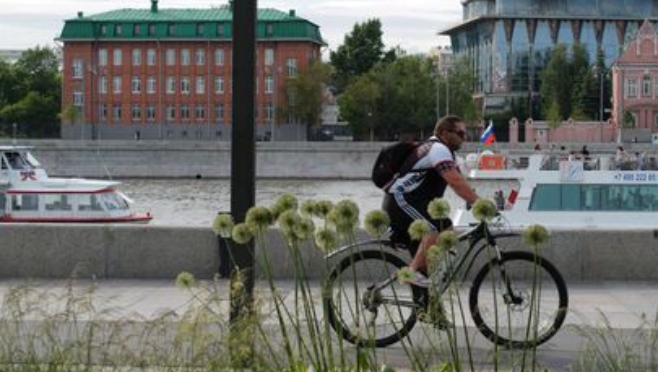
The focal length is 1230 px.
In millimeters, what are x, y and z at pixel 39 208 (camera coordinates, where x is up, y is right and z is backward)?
(-803, -10248, -44350)

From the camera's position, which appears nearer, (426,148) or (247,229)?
(247,229)

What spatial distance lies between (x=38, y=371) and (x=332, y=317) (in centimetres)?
149

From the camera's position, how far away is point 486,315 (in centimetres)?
868

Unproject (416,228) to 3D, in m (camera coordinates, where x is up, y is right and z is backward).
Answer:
(-0.20, 0.41, -5.69)

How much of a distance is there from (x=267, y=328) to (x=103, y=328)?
94cm

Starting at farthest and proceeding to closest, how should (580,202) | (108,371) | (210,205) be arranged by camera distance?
(210,205)
(580,202)
(108,371)

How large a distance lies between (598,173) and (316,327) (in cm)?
3026

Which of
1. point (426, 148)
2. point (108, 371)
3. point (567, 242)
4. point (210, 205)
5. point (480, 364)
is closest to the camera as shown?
point (108, 371)

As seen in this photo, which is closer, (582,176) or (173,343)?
(173,343)

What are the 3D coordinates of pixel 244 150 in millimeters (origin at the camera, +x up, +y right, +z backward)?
(245, -576, -8449)

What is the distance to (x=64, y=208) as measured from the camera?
44301 millimetres

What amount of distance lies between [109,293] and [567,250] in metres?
4.55

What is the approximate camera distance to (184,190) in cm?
7714

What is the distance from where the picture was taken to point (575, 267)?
12.4 m

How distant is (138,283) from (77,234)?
3.17ft

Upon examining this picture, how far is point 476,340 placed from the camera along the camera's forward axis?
871cm

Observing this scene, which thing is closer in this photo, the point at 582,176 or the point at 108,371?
the point at 108,371

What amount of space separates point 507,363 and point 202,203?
5565cm

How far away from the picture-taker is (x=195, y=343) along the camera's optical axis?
5.33m

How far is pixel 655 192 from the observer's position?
33.7 metres

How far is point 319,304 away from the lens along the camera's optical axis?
9.30m

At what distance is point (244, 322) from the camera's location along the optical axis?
5.60 meters
